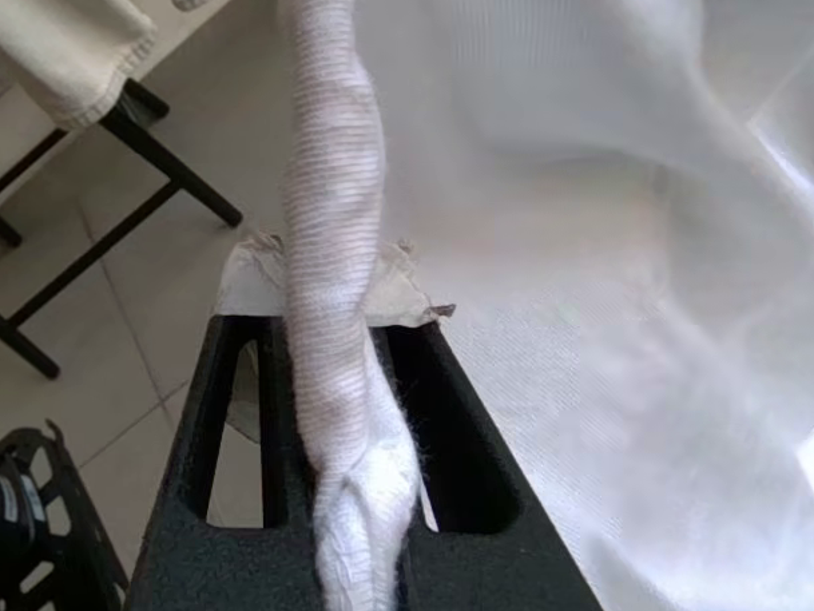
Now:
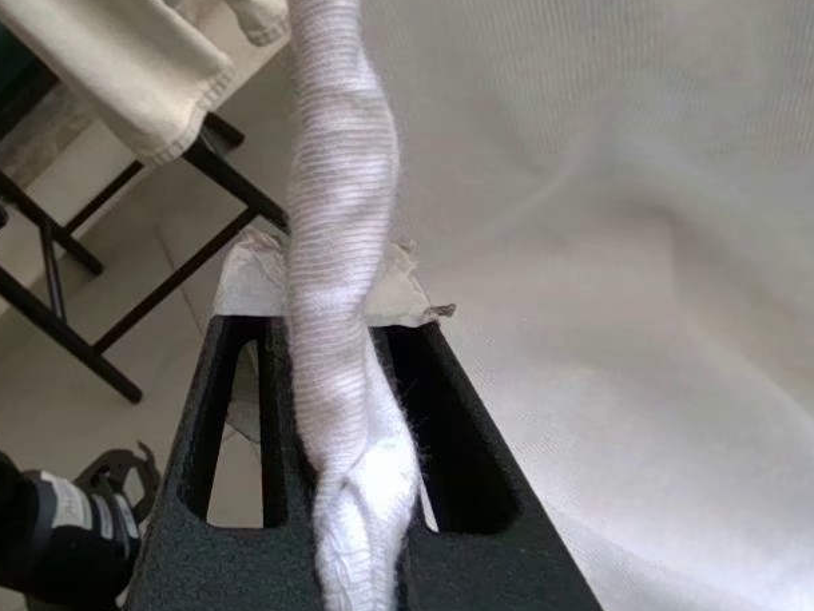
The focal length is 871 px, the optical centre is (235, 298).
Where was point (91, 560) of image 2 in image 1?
out of view
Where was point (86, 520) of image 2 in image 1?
out of view
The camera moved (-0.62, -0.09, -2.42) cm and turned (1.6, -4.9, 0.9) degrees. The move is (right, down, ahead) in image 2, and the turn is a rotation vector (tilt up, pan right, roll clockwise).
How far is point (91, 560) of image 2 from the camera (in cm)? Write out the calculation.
Match in image 1: out of view, so can't triangulate
Depth ≈ 74.2 cm
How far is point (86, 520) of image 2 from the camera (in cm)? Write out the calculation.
Match in image 1: out of view, so can't triangulate
Depth ≈ 75.0 cm
